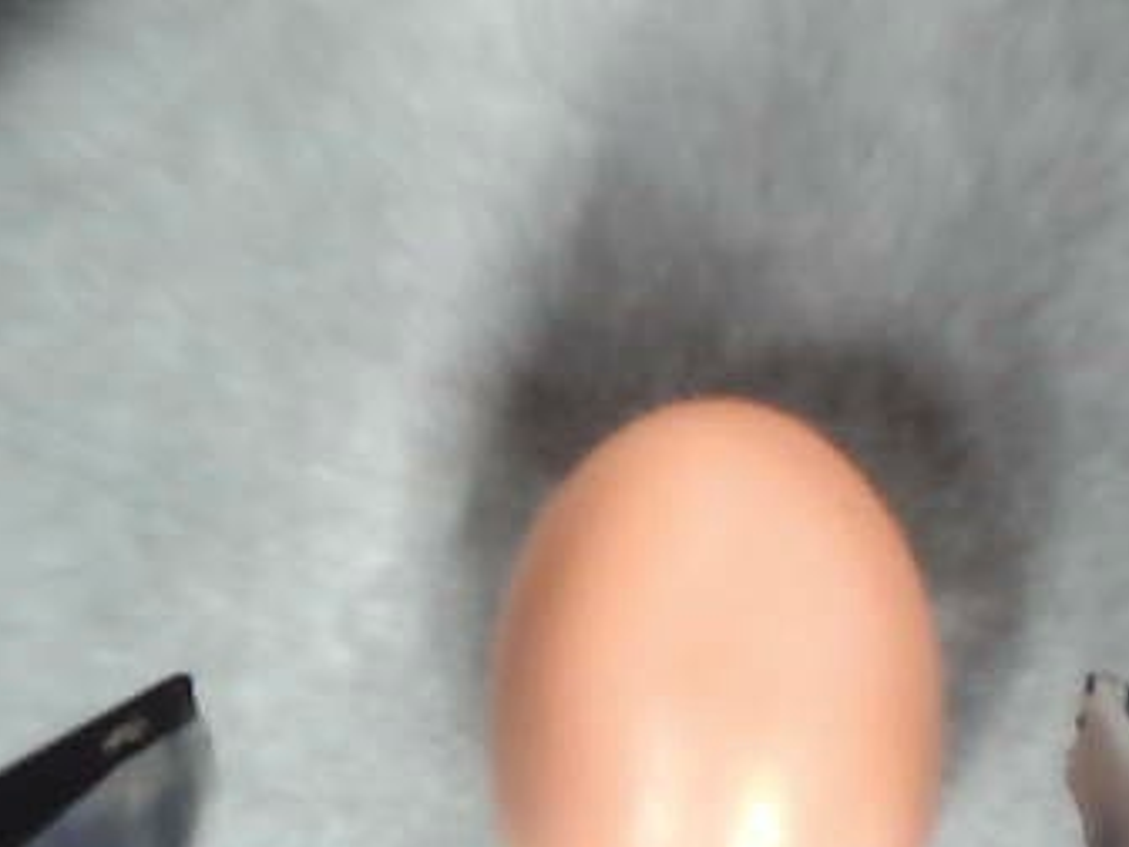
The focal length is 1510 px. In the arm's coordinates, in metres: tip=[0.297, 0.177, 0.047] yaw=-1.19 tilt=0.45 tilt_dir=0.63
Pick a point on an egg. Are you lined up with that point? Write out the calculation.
Egg: at (717, 717)
Going straight down, the gripper lands at: (643, 714)
Error right in the picture ≈ 0.007 m
Error up in the picture ≈ 0.001 m
Picture right, in the arm's axes = (cos(yaw), sin(yaw)) = (cos(-1.19), sin(-1.19)) = (0.372, -0.928)
Picture up, in the arm's axes = (-sin(yaw), cos(yaw)) = (0.928, 0.372)
Move = error right * picture right + error up * picture up = 0.007 * (0.372, -0.928) + 0.001 * (0.928, 0.372) = (0.004, -0.006) m
Target = tip + move = (0.297, 0.177) + (0.004, -0.006) = (0.301, 0.171) m
Length of the move = sqrt(0.004^2 + (-0.006)^2) = 0.007 m
Lined up (within 0.02 m)? 0.007 < 0.02, so yes
